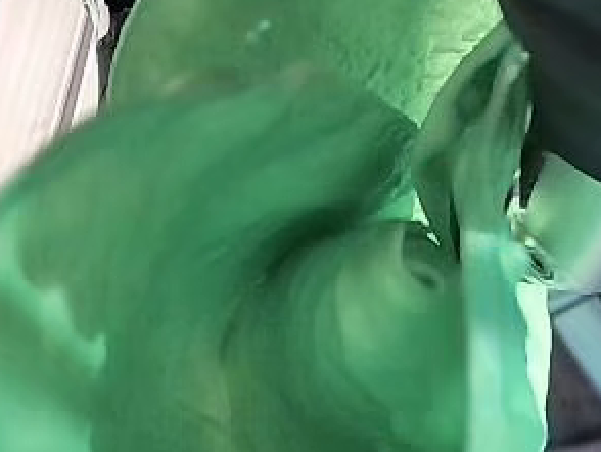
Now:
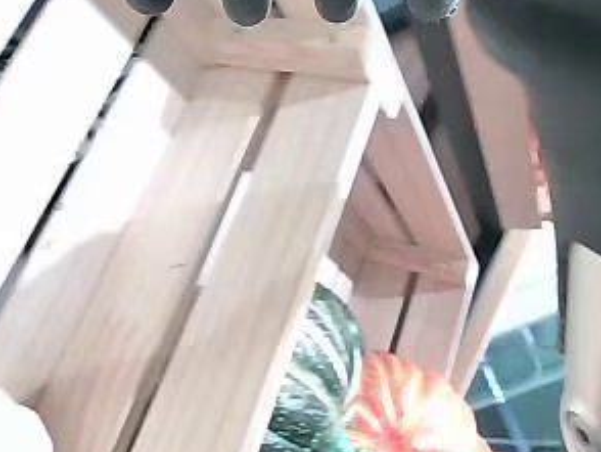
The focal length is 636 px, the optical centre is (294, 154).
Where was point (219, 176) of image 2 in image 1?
[70, 27]
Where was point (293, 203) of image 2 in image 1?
hidden
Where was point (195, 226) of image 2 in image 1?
[51, 81]
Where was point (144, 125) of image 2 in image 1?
out of view
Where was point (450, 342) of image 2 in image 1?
hidden
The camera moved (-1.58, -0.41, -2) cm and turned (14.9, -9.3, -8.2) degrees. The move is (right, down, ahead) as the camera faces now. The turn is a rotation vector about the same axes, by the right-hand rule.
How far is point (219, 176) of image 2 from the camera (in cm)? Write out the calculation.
Same point in image 1: (70, 27)
Lens distortion: small
Without the rotation = (70, 27) rotated by (-14.9, 9.3, 8.2) degrees = (192, 174)
Disparity in x = 192 - 219 = -27 px
Pixels from centre = 192 - 294 = -102 px
Depth = (focal length * move right - pixels from centre * move ahead) / disparity = (636 * (-1.58) - (-102) * (-2)) / (-27) = (-1004.88 - 204) / (-27) = -1208.88 / (-27) = 44.8 cm
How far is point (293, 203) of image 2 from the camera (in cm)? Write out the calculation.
Same point in image 1: hidden, so can't triangulate
Estimated depth ~ 40.7 cm
